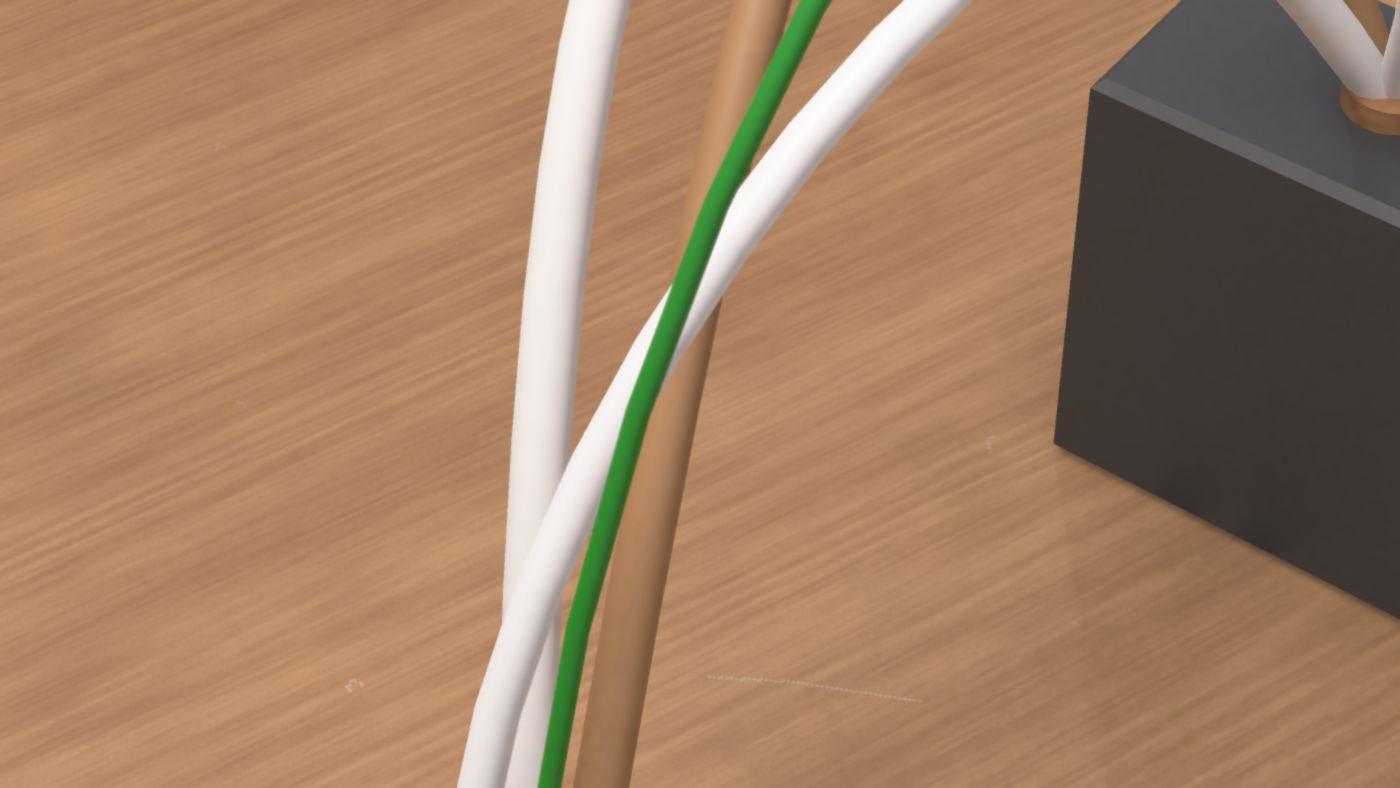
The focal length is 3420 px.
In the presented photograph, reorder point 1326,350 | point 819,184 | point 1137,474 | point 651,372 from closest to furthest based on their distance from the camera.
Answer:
point 651,372 → point 1326,350 → point 1137,474 → point 819,184

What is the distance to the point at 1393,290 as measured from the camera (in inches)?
24.37

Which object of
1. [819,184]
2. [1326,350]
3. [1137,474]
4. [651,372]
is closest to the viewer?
[651,372]

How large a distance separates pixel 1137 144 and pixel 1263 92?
0.025m

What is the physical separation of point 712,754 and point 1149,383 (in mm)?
114

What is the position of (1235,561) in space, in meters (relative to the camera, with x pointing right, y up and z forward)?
(0.107, -0.033, 0.683)

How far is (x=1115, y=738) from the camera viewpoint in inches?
25.63

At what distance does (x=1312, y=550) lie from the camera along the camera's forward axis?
0.674m

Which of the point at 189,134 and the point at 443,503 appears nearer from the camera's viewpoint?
the point at 443,503

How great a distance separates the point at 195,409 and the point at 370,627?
0.239ft

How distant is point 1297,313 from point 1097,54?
172 millimetres

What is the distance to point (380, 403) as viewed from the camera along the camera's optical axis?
0.715 meters

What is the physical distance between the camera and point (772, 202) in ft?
1.522

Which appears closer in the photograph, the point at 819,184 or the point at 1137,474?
the point at 1137,474

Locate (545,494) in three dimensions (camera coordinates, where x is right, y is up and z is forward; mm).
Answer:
(-22, -15, 495)

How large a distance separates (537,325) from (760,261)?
258 mm

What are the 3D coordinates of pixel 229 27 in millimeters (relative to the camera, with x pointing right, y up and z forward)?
(-111, 86, 803)

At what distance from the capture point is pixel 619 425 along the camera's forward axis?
46.7 centimetres

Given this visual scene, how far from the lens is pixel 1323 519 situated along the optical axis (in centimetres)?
66.6

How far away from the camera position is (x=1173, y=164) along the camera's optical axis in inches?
25.00

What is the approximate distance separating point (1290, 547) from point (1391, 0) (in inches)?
7.38

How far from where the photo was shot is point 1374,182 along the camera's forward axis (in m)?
0.615

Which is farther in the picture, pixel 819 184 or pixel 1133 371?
pixel 819 184
